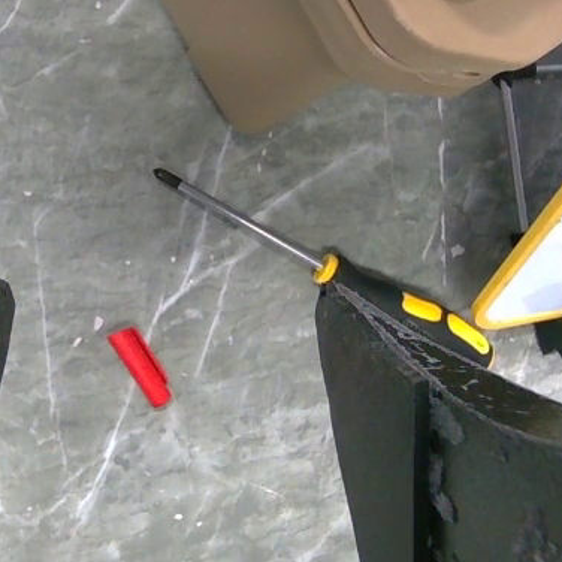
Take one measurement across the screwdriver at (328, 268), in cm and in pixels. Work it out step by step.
True size ~ 17.8 cm
Endpoints: (183, 196), (492, 349)
Size in pixels = sqrt((492 - 183)**2 + (349 - 196)**2) = 345 px
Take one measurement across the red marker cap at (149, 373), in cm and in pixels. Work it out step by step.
True size ~ 4.1 cm
Endpoints: (120, 330), (167, 401)
Size in pixels = sqrt((167 - 120)**2 + (401 - 330)**2) = 85 px
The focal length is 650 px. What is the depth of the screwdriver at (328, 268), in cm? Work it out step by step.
Distance from the camera = focal length * true size / size in pixels = 650 * 17.8 / 345 = 33.5 cm
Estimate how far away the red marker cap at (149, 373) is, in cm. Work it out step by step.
Distance from the camera = focal length * true size / size in pixels = 650 * 4.1 / 85 = 31.4 cm
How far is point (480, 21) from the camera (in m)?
0.16
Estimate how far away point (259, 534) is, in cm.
32.2
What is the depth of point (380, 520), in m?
0.10
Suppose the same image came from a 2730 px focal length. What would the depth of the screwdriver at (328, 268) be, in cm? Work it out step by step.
Distance from the camera = focal length * true size / size in pixels = 2730 * 17.8 / 345 = 140.9 cm
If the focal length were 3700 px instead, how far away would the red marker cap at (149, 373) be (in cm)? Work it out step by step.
Distance from the camera = focal length * true size / size in pixels = 3700 * 4.1 / 85 = 178.5 cm
